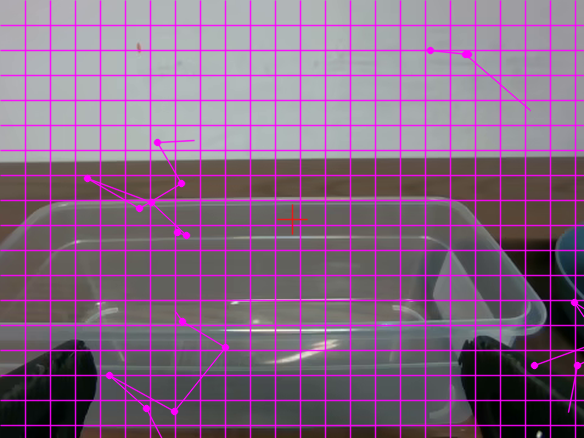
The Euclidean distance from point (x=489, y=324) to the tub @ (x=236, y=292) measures 20.4 cm.
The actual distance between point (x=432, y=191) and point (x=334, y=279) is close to 25.8 cm.
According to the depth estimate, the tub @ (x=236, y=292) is 33.9 cm from the camera.
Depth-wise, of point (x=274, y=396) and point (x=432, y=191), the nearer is point (x=274, y=396).
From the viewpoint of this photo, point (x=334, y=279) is 33.4 cm away.
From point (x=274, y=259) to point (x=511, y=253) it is 25.1 cm.
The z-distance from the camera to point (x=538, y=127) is 59.7 cm.
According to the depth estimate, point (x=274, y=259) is 32.3 cm from the camera.
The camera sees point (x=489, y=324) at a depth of 19.4 cm.
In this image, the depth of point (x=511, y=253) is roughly 40.7 cm.
